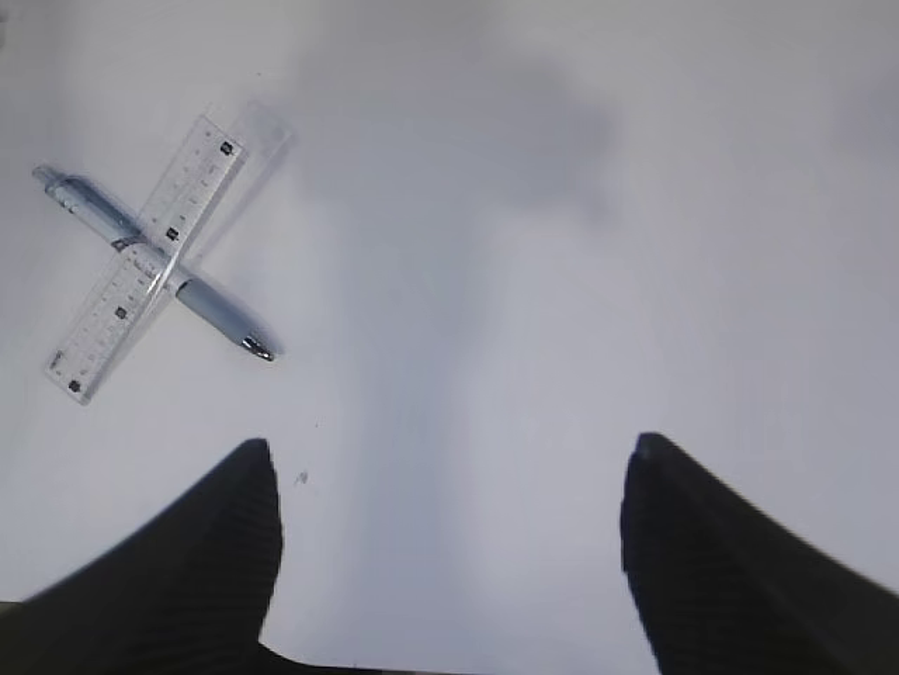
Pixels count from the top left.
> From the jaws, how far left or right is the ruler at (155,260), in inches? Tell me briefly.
5.3 in left, more or less.
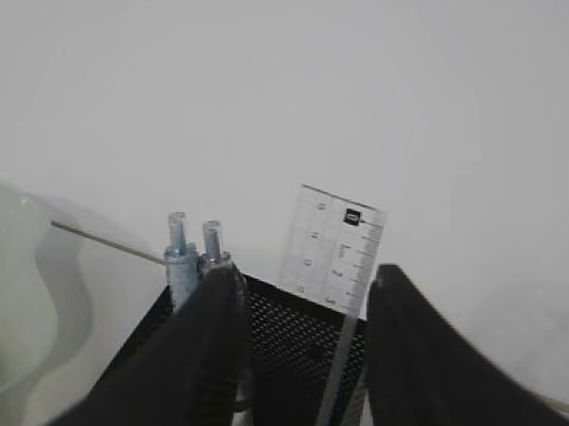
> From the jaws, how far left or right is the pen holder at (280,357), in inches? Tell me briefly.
0.2 in left, more or less.
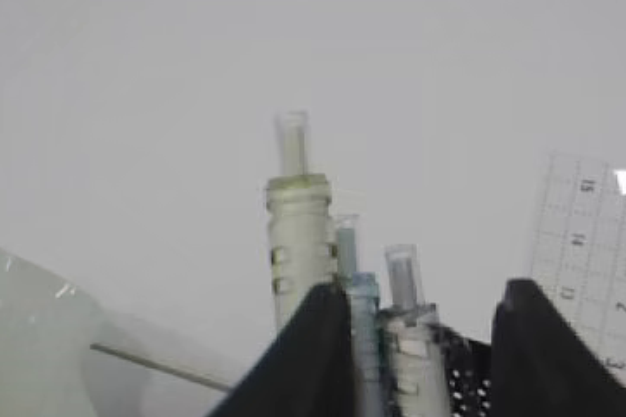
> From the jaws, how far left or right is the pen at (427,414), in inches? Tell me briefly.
0.1 in right, more or less.
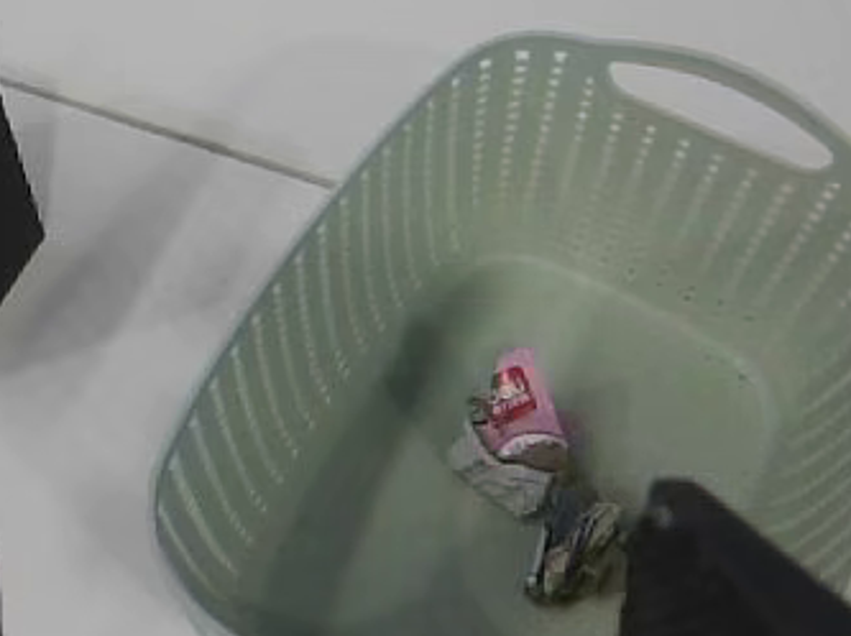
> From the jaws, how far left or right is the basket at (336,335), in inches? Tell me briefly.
0.6 in right, more or less.
